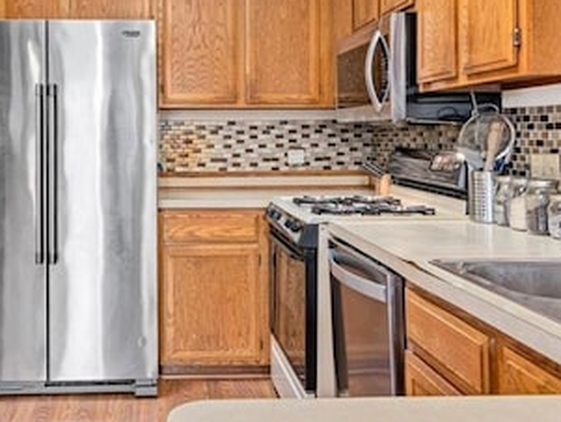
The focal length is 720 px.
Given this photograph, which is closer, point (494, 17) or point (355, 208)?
point (494, 17)

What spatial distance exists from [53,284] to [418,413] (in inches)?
107

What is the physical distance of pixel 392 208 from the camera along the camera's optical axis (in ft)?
10.3

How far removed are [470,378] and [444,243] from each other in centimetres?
62

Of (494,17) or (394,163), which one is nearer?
(494,17)

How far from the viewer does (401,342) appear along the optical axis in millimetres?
2083

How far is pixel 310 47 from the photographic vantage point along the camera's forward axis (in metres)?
3.94

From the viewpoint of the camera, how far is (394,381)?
7.00 feet

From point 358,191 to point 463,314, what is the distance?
268 centimetres

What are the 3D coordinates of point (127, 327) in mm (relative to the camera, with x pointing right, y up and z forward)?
(-720, -547, 3348)

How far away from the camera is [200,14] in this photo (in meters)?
3.82

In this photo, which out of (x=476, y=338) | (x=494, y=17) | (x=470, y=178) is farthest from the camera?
(x=470, y=178)

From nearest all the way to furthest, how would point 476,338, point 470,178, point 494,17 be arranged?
point 476,338, point 494,17, point 470,178

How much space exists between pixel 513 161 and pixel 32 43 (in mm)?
2090

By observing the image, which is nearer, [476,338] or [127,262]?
[476,338]

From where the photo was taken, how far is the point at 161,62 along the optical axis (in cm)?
380

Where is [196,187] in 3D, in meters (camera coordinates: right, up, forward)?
(-0.50, 0.14, 4.21)

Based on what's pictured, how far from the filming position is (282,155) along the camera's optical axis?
14.0 ft

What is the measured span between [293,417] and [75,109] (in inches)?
106

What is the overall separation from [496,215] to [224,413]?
208 cm

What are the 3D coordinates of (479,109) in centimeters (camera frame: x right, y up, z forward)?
(75, 39, 289)

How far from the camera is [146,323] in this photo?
3365mm

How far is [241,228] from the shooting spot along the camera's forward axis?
3634 millimetres
